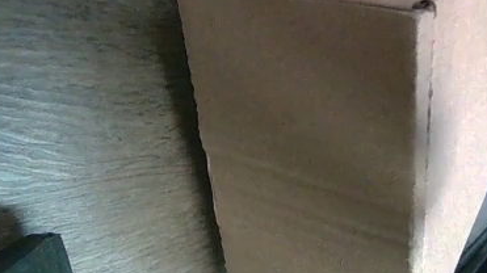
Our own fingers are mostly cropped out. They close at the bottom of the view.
In the image from the wrist camera, what shift lines the gripper up on the box seen at [362, 49]? Answer in a sentence.
Answer: Depth aside, aligning with the box seen at [362, 49] needs a move of 0.9 cm right and 4.0 cm up.
What advance is still needed to bring the fingertips level with the box seen at [362, 49]? Answer in a sentence.
Answer: Measured along the approach axis, the fingertips are short of the box seen at [362, 49] by 0.5 cm.
